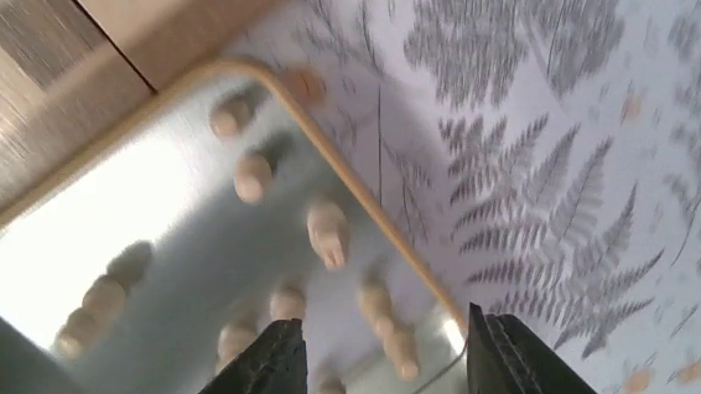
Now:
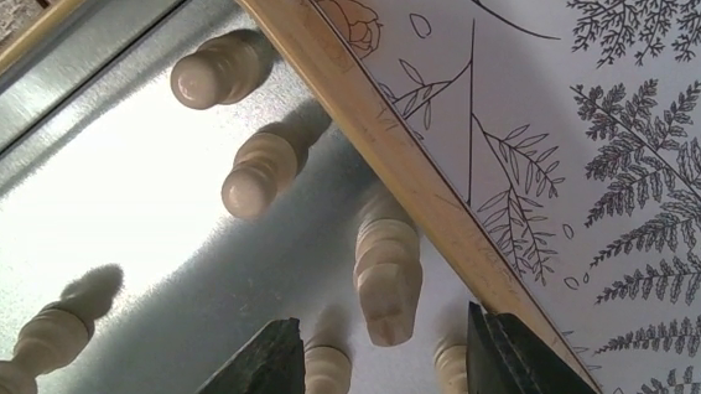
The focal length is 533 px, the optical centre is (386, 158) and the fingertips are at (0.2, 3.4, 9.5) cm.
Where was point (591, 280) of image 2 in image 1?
[455, 239]
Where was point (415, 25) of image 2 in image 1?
[346, 88]
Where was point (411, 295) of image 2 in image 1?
[345, 251]
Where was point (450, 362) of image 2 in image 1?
[376, 300]
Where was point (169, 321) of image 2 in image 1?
[183, 279]
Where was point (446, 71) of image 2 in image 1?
[364, 114]
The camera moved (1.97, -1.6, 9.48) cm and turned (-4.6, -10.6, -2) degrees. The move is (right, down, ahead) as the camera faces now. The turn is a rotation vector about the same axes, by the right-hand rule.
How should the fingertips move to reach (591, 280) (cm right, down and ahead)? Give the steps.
In image 1: (455, 239)
Lens distortion: small
With the camera's turn undone = (455, 239) rotated by (4.6, 10.6, 2) degrees = (556, 202)
Shift in y = 202 - 280 = -78 px
Pixels from centre = 202 - 158 = 44 px
Depth = (focal length * move down - pixels from centre * move ahead) / shift = (533 * (-1.6) - 44 * 9.48) / (-78) = (-852.8 - 417.12) / (-78) = -1269.92 / (-78) = 16.3 cm
Right of the camera = (x - centre x) * depth / focal length = (591 - 386) * 16.3 / 533 = 6.3 cm
Down from the camera = (y - centre y) * depth / focal length = (280 - 158) * 16.3 / 533 = 3.7 cm
From the fingertips = (right, down, depth) - fingertips = (6.3, 3.7, 16.3) - (0.2, 3.4, 9.5) = (6.1, 0.3, 6.8) cm
Between the fingers? no
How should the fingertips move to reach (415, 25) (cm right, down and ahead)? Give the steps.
In image 1: (346, 88)
Lens distortion: small
With the camera's turn undone = (346, 88) rotated by (4.6, 10.6, 2) degrees = (448, 44)
Shift in x = 448 - 415 = 33 px
Pixels from centre = 448 - 386 = 62 px
Depth = (focal length * move right - pixels from centre * move ahead) / shift = (533 * 1.97 - 62 * 9.48) / 33 = (1050.01 - 587.76) / 33 = 462.25 / 33 = 14.0 cm
Right of the camera = (x - centre x) * depth / focal length = (415 - 386) * 14.0 / 533 = 0.8 cm
Down from the camera = (y - centre y) * depth / focal length = (25 - 158) * 14.0 / 533 = -3.5 cm
From the fingertips = (right, down, depth) - fingertips = (0.8, -3.5, 14.0) - (0.2, 3.4, 9.5) = (0.6, -6.9, 4.5) cm
Between the fingers? no
